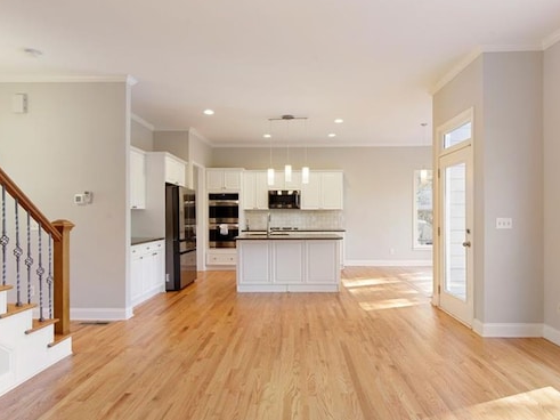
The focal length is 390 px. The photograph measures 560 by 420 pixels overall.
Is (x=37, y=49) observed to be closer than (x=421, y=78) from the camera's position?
Yes

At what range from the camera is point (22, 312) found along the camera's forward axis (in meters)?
2.93

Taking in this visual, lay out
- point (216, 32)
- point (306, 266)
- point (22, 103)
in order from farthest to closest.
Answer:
point (306, 266) → point (22, 103) → point (216, 32)

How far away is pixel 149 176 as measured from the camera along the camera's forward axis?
6306mm

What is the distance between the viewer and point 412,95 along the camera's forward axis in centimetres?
549

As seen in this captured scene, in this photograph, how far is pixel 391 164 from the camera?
9.29 metres

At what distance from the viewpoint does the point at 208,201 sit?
8682 millimetres

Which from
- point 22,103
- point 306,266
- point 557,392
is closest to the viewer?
point 557,392

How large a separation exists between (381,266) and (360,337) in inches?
214

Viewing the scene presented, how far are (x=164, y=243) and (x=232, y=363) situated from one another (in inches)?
141

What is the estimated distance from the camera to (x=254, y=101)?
5.76 metres

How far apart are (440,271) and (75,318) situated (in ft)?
14.9

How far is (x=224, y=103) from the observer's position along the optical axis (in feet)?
19.3

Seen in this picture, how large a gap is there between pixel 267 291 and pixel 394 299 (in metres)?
1.97

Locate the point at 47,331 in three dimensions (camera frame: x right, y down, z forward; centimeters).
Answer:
(-189, 99, 320)

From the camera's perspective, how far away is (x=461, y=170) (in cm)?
441

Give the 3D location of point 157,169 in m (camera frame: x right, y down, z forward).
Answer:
(-1.95, -0.65, 6.28)

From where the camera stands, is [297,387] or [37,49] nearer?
[297,387]

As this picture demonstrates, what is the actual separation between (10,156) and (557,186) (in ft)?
19.4

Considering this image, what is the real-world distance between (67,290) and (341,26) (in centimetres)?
341

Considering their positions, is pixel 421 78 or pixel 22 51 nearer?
pixel 22 51

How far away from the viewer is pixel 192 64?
4.33m

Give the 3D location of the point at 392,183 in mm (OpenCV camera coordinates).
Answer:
(2713, -640, 9270)
